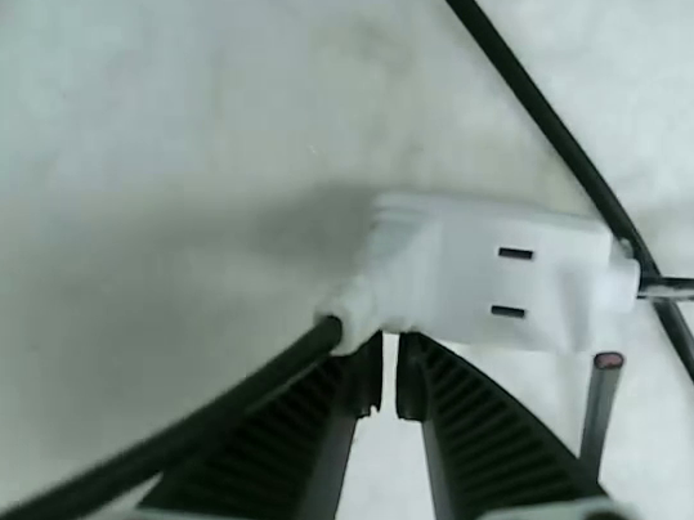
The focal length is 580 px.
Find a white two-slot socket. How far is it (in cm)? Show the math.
Position in the image: (495, 278)
Endpoints: (476, 199), (478, 344)
Size in pixels = sqrt((478 - 476)^2 + (344 - 199)^2) = 145 px
Real size ≈ 3.3 cm
Distance from the camera = focal length * real size / size in pixels = 580 * 3.3 / 145 = 13.2 cm
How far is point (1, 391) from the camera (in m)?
0.141
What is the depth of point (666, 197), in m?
0.134
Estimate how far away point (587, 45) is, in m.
0.126
